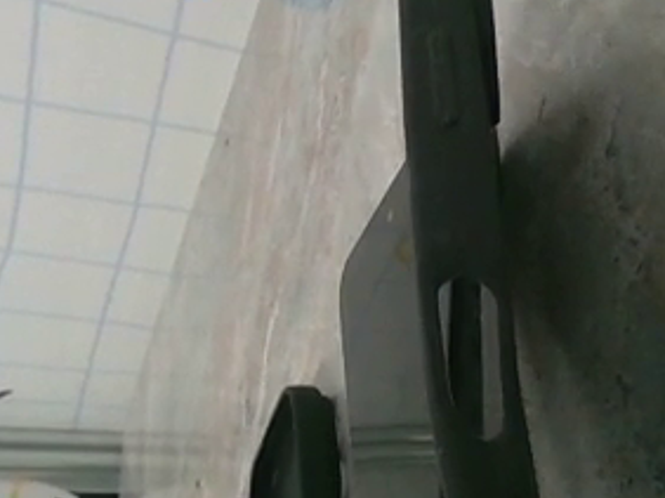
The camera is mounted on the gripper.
Comparing how far the phone case at <451, 135> and the spot at <86, 329> are from the camera, the farther is the spot at <86, 329>.
The z-distance from the camera to the spot at <239, 206> is 47.5cm.
Depth comparison of the spot at <494, 350> and the spot at <279, 371>: the farther is the spot at <279, 371>.
Checking the spot at <53, 357> against the spot at <383, 182>, the one with less depth is the spot at <383, 182>.
The distance between the camera and the spot at <498, 241> comes out to 9.7cm.
Measured point to point, the spot at <86, 329> and the phone case at <451, 135> are 69.4cm apart.
